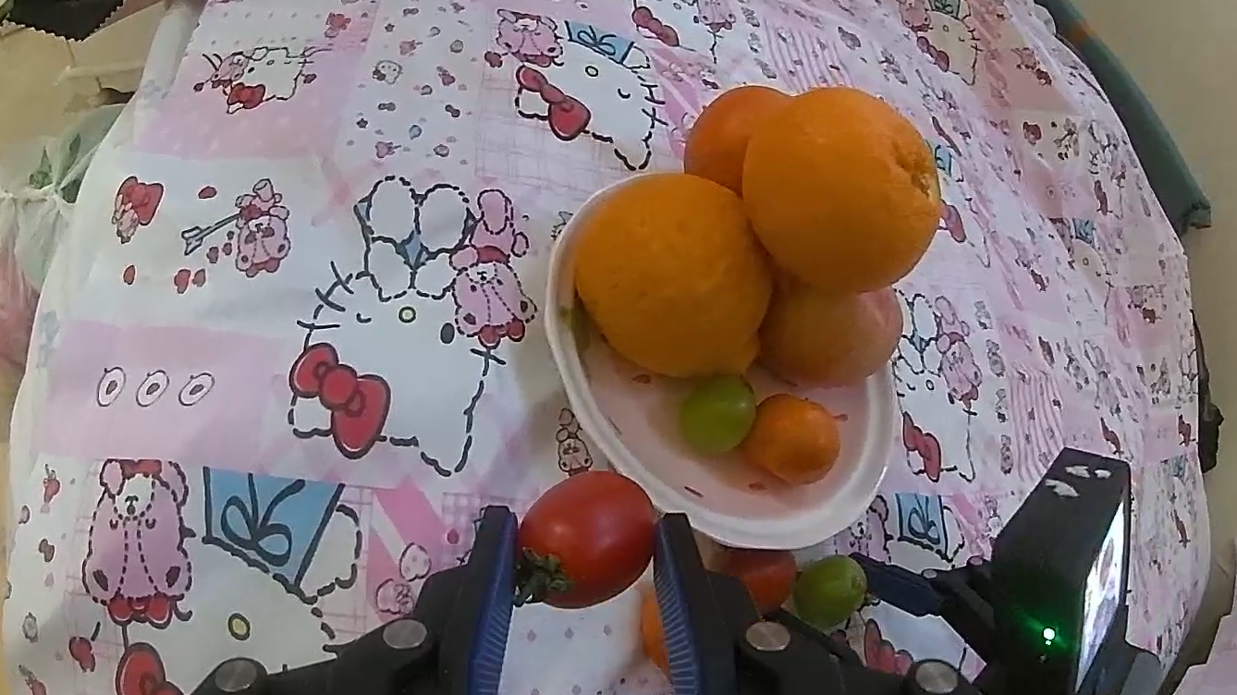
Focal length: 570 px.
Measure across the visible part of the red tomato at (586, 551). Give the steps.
Real span ~ 3.1 cm
Edge pixels: (584, 606), (589, 471)
Apparent span = sqrt((589 - 584)**2 + (606 - 471)**2) = 135 px
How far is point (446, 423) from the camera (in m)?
0.210
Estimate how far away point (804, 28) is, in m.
0.437
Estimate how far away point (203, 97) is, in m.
0.226
